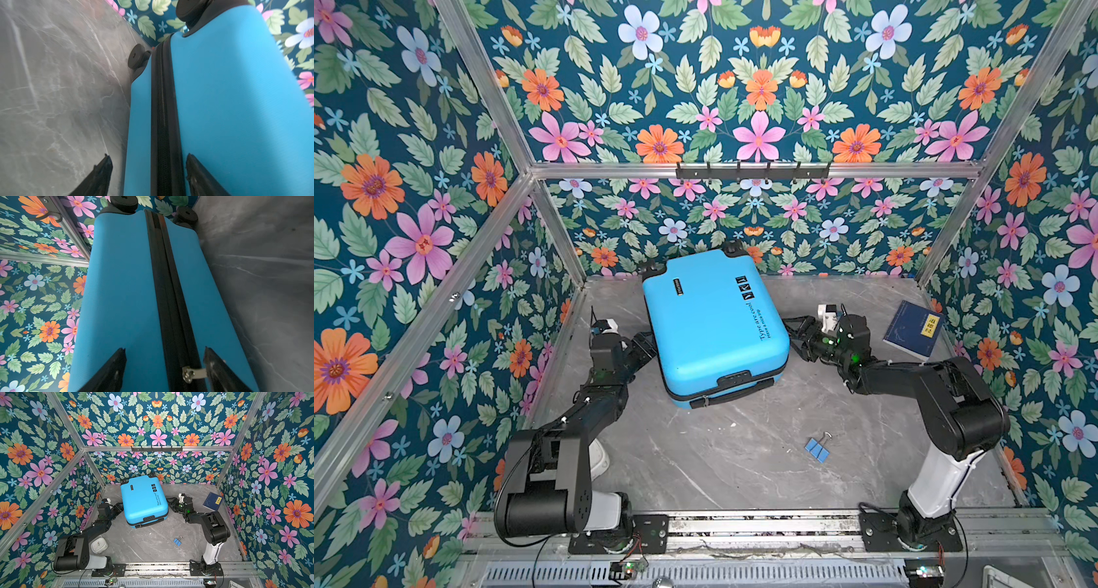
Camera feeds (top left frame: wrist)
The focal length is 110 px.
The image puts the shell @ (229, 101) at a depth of 8.8 centimeters.
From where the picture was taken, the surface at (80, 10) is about 24.2 centimeters away.
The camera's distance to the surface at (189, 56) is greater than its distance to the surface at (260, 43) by 4.1 centimeters.
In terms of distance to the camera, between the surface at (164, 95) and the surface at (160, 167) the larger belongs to the surface at (164, 95).
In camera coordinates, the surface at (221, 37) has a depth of 10.4 centimeters.
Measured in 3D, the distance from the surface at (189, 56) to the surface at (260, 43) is 5.9 centimeters.
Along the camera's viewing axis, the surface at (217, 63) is 10.2 centimeters out.
